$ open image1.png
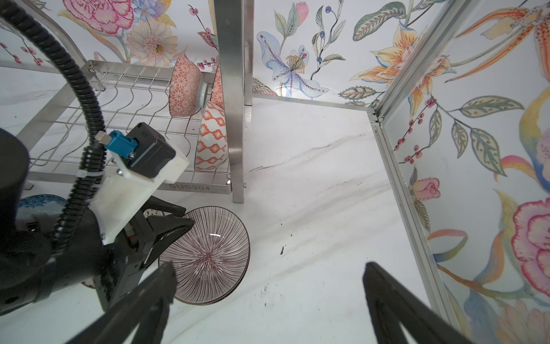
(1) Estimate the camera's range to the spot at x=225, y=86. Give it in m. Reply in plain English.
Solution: Close to 0.178 m.
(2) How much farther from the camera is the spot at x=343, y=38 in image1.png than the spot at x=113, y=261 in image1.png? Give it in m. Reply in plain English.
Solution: 0.297 m farther.
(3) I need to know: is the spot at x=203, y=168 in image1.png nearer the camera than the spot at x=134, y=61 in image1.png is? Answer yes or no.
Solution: yes
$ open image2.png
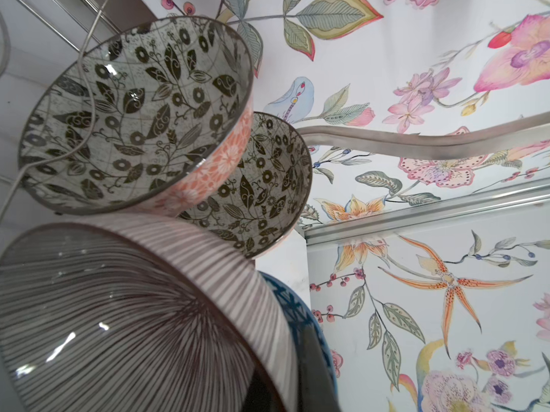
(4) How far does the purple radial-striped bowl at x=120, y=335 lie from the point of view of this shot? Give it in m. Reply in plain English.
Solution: That's 0.118 m.
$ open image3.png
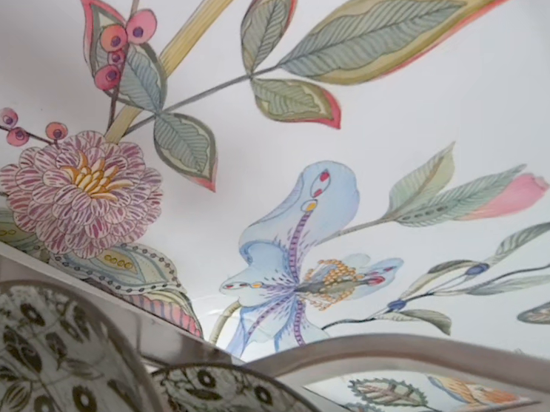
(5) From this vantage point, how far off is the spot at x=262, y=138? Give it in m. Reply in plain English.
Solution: Looks like 0.255 m.
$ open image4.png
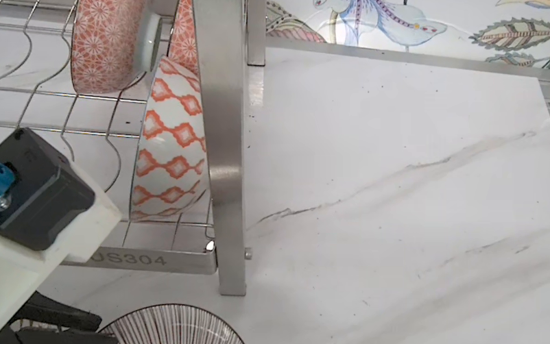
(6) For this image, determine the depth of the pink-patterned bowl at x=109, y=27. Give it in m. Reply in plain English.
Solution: Somewhere near 0.381 m.
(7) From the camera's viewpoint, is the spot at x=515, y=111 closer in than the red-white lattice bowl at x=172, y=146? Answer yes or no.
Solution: no
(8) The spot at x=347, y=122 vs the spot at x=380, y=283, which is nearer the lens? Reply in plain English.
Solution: The spot at x=380, y=283 is closer to the camera.
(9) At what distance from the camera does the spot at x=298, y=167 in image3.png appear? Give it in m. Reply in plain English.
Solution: Close to 0.277 m.
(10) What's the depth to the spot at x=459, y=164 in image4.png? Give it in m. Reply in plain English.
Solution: 0.458 m.
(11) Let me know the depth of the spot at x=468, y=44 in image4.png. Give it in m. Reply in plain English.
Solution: Its depth is about 0.579 m.
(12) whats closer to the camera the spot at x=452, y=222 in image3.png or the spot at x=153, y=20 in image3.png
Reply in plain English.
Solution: The spot at x=153, y=20 in image3.png is closest.
